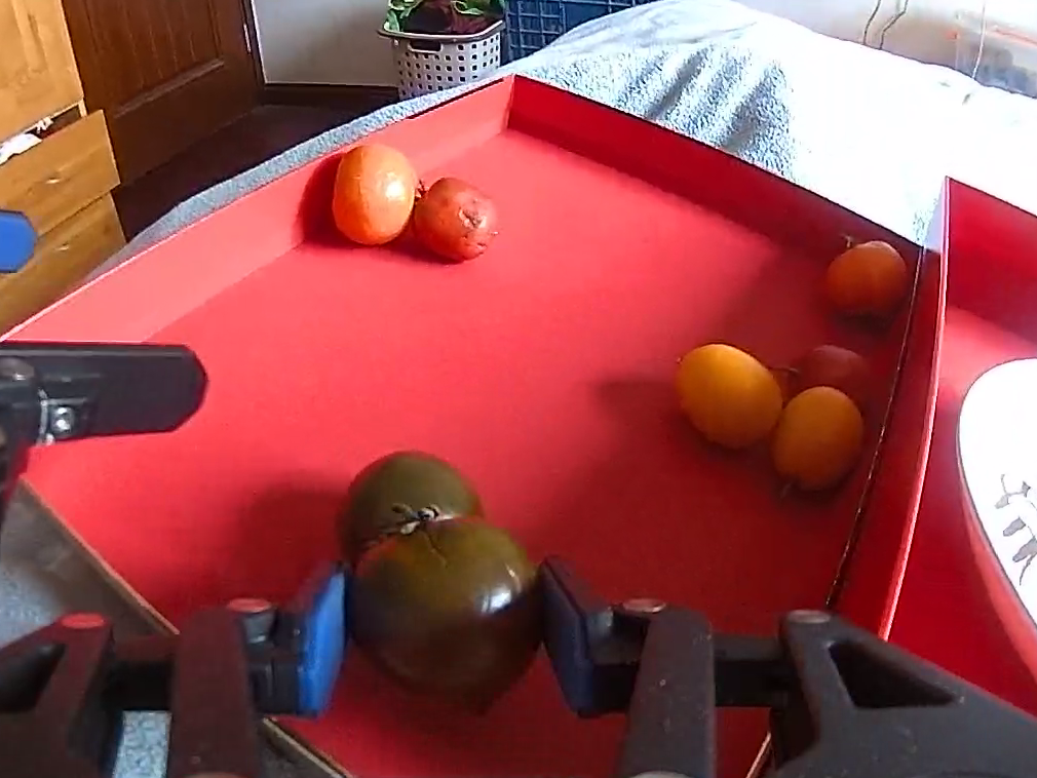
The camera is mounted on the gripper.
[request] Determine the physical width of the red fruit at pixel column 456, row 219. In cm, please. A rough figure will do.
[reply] 4 cm
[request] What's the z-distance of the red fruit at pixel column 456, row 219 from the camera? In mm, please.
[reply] 304 mm
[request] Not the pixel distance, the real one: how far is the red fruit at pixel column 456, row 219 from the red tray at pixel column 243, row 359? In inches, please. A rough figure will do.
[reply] 4 in
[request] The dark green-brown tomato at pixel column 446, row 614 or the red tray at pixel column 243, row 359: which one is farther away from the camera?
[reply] The red tray
